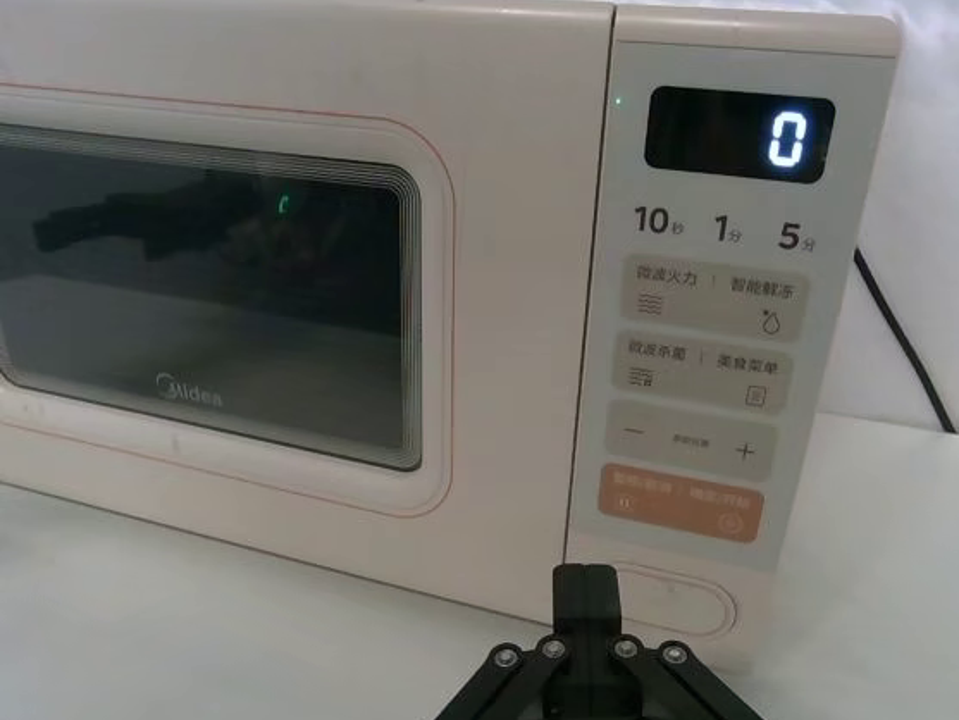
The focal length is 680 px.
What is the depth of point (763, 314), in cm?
21.7
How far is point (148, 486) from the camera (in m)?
0.324
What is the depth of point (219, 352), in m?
0.291
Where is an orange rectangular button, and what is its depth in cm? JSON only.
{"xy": [641, 495], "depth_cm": 25.2}
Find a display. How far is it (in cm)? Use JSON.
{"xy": [701, 130], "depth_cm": 20.2}
